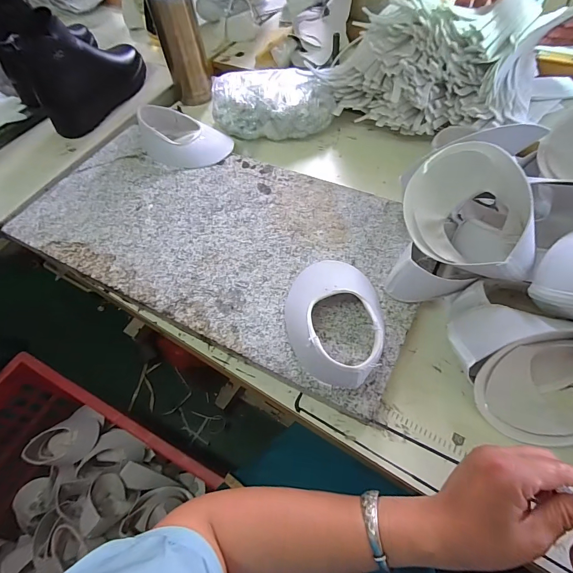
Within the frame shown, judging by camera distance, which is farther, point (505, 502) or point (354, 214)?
point (354, 214)

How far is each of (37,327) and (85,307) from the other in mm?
214

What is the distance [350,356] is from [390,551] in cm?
17.1

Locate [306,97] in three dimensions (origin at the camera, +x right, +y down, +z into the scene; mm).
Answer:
(35, -324, 598)

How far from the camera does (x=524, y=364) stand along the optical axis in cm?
35.3

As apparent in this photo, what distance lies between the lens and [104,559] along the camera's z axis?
225 millimetres

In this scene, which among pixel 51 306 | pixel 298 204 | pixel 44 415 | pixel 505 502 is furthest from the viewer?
pixel 51 306

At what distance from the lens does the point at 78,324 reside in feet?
5.604

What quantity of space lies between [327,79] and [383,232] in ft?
1.068

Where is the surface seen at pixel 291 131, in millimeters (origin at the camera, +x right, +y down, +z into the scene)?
(10, -274, 615)

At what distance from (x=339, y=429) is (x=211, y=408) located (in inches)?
32.73

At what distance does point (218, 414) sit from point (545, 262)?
0.982m

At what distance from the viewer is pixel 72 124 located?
2.254 ft

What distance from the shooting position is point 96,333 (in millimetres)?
1759

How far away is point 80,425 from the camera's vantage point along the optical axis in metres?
0.853

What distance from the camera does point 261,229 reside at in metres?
0.489

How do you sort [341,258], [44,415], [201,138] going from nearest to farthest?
[341,258] < [201,138] < [44,415]

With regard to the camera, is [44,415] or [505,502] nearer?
[505,502]

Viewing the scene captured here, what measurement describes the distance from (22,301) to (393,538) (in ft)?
5.974

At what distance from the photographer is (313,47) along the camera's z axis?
737mm

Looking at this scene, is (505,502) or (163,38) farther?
(163,38)

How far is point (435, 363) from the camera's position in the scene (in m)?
0.390

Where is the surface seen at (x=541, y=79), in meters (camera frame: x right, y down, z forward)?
(0.442, -0.360, 0.603)
